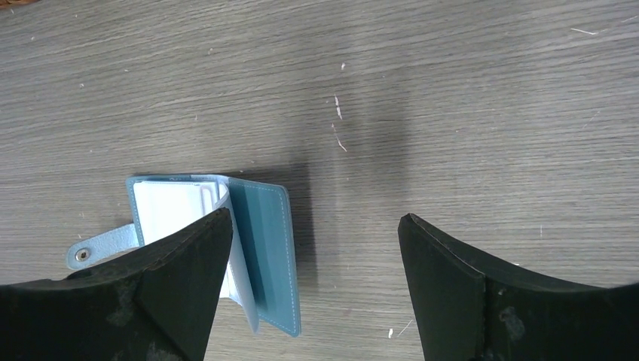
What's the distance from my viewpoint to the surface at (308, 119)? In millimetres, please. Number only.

220

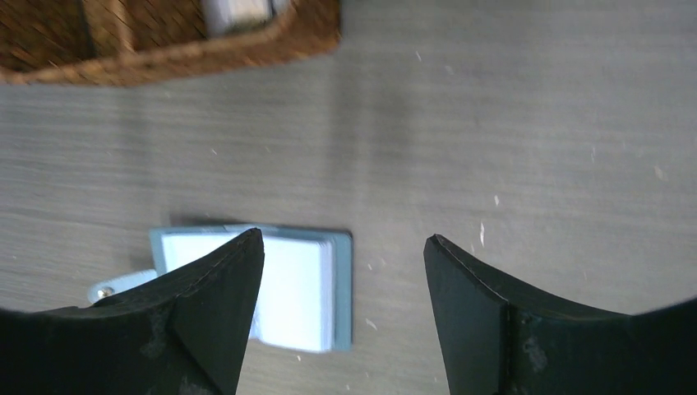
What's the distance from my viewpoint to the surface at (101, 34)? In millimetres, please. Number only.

261

